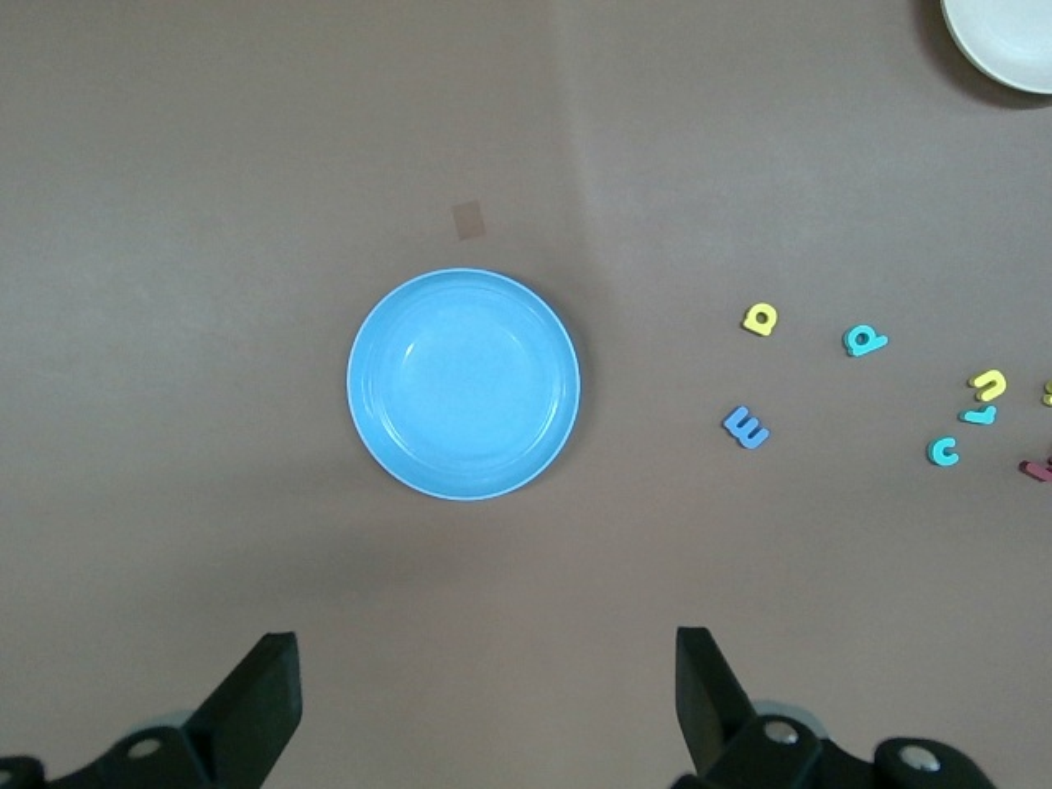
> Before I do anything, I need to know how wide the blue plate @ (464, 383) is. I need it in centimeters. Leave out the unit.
19.9
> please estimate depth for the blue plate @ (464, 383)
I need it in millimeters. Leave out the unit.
560
